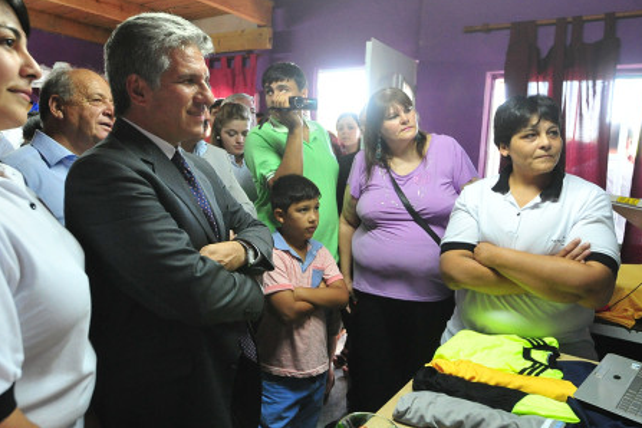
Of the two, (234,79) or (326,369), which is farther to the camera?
(234,79)

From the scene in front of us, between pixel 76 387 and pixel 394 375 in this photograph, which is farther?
pixel 394 375

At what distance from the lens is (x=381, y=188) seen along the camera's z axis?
2070mm

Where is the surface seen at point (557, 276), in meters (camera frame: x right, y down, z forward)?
(0.70, 0.18, 1.41)

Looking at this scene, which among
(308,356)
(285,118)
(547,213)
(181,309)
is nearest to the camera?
(181,309)

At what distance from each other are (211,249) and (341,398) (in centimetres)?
216

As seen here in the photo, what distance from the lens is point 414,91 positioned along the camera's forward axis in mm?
4563

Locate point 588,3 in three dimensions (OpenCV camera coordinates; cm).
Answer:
(218, -173, 392)

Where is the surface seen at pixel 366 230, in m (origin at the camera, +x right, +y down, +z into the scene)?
(0.21, 0.08, 2.12)

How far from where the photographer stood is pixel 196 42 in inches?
44.3

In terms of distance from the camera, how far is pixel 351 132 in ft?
14.3

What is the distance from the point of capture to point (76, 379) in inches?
29.7

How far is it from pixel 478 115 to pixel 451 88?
38 cm

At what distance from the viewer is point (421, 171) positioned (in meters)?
2.08

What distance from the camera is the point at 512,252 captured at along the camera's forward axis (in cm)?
148

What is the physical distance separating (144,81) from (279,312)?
3.54ft

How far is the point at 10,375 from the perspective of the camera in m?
0.55

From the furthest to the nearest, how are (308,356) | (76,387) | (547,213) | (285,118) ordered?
(285,118)
(308,356)
(547,213)
(76,387)

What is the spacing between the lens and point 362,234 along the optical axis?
211 cm

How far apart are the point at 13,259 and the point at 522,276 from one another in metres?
1.34

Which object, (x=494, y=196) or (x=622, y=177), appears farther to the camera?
(x=622, y=177)

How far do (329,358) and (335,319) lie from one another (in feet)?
0.58

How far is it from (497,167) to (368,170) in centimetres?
264
